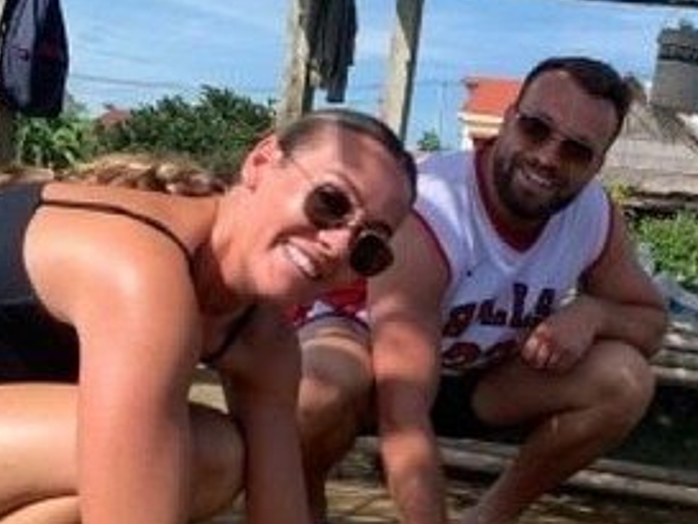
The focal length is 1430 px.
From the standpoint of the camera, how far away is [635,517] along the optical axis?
489cm

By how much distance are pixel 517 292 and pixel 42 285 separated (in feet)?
5.07

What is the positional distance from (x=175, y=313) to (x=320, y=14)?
21.2ft

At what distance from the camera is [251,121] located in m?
36.9

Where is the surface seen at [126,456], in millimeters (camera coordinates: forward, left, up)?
(1760, 265, -234)

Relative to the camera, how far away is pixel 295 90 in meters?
8.20

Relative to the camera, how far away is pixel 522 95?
10.3ft

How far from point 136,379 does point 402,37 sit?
768 cm

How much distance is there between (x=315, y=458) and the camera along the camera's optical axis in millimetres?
3063

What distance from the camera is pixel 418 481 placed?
2.59m

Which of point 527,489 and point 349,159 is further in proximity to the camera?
point 527,489

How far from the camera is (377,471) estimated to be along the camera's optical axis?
5117 mm

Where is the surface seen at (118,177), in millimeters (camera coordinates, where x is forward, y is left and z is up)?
(2109, 326, 120)

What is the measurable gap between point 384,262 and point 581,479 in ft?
10.2

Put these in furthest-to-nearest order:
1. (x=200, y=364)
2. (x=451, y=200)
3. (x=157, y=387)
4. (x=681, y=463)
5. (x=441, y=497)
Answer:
(x=681, y=463), (x=451, y=200), (x=441, y=497), (x=200, y=364), (x=157, y=387)

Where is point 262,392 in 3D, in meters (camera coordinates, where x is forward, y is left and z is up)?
(2.19, 0.13, -0.20)

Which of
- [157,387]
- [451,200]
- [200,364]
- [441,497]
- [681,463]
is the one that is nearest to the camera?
[157,387]

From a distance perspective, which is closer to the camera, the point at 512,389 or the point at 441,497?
the point at 441,497

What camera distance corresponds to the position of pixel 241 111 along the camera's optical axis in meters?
37.1

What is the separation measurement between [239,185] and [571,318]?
1.50 m

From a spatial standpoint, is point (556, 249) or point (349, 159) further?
point (556, 249)

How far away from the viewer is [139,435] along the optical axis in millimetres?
1763

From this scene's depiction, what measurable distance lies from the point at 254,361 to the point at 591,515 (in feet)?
9.84
